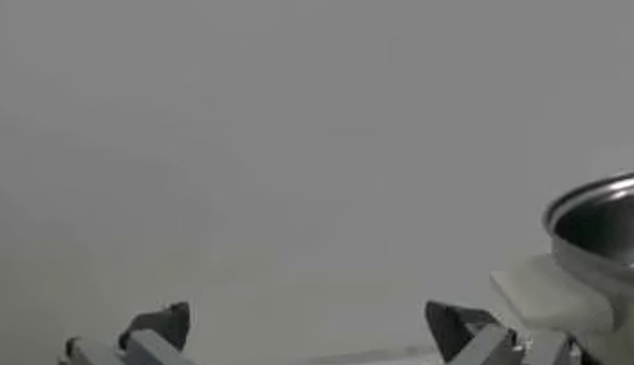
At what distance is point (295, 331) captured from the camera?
2.384 ft

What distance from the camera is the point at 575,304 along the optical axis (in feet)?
1.071

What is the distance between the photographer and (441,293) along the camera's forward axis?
712 mm

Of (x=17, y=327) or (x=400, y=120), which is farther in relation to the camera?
(x=17, y=327)

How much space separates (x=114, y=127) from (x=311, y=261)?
281 mm

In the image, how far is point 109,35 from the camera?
66.1 centimetres

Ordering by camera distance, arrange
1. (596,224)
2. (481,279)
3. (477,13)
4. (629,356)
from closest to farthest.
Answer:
(629,356) → (596,224) → (477,13) → (481,279)

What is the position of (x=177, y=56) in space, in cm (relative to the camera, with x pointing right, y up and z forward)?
(-15.9, 14.2, 66.4)

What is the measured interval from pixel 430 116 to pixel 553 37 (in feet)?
0.500

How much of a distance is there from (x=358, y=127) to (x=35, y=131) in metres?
0.383

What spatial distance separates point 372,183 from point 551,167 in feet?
0.651

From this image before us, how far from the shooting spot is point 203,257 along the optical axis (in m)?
0.711

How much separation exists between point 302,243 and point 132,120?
24.6 centimetres

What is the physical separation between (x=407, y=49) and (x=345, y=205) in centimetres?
18.7

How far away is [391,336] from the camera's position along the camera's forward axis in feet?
2.372

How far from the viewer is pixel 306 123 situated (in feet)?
2.215

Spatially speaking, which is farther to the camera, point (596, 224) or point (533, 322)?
point (596, 224)

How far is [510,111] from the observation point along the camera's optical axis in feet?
2.185

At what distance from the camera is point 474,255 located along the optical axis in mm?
701

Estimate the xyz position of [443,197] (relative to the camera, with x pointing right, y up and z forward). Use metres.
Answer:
(0.143, -0.017, 0.688)

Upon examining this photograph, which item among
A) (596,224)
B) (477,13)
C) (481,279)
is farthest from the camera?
(481,279)

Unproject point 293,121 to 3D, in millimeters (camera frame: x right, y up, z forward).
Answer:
(-28, 69, 675)

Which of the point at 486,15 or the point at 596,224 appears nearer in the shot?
the point at 596,224
